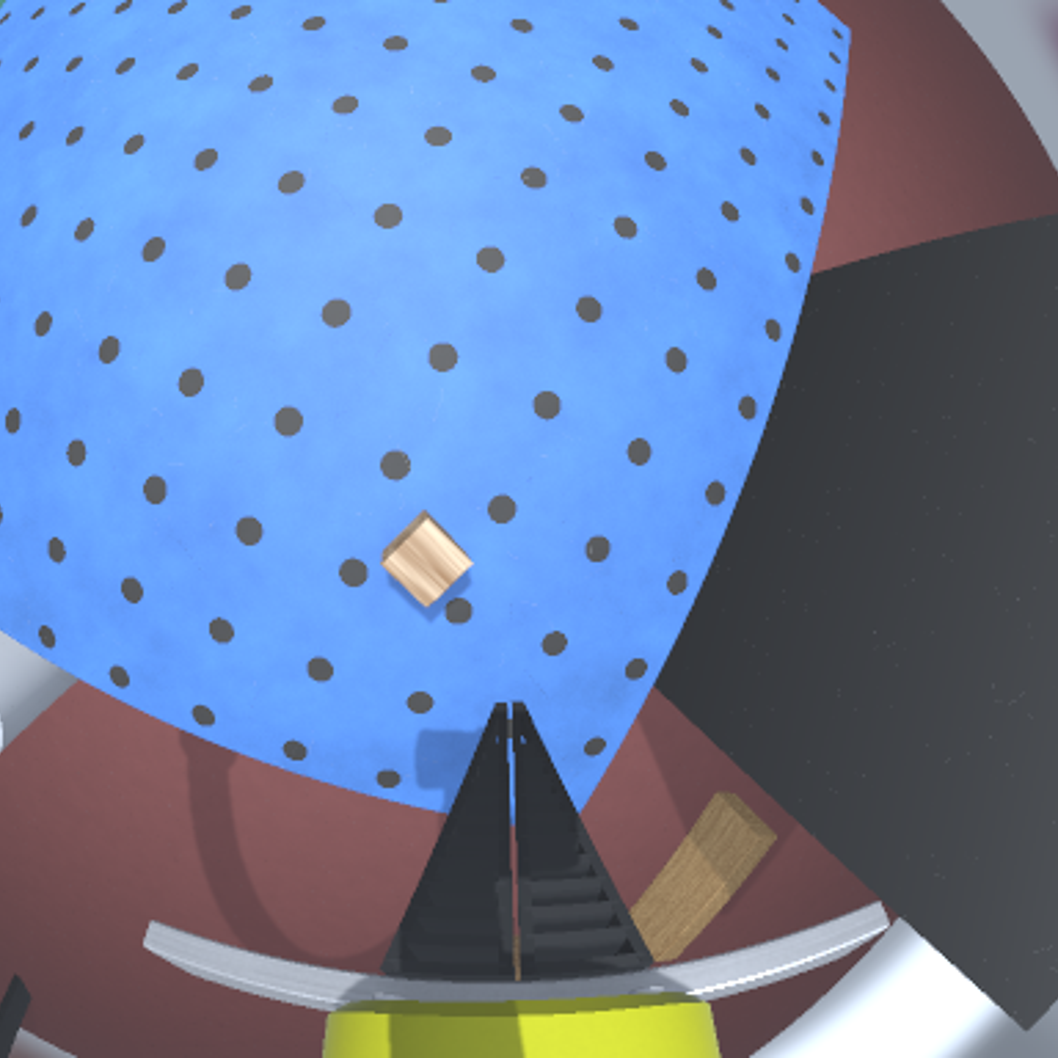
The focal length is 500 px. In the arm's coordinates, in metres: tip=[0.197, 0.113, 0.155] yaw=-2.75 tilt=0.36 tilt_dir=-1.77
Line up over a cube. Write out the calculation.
Cube: pixel (425, 557)
Going straight down, the gripper lands at: (449, 565)
Error right in the image ≈ -0.013 m
Error up in the image ≈ 0.012 m
Image right, in the arm's axes = (cos(yaw), sin(yaw)) = (cos(-2.75), sin(-2.75)) = (-0.924, -0.382)
Image up, in the arm's axes = (-sin(yaw), cos(yaw)) = (0.382, -0.924)
Move = error right × image right + error up × image up = -0.013 × (-0.924, -0.382) + 0.012 × (0.382, -0.924) = (0.017, -0.006) m
Target = tip + move = (0.197, 0.113) + (0.017, -0.006) = (0.214, 0.107) m
Distance to move = √(0.017² + (-0.006)²) = 0.018 m
Lined up before the move (within 0.02 m)? 0.018 < 0.02, so yes
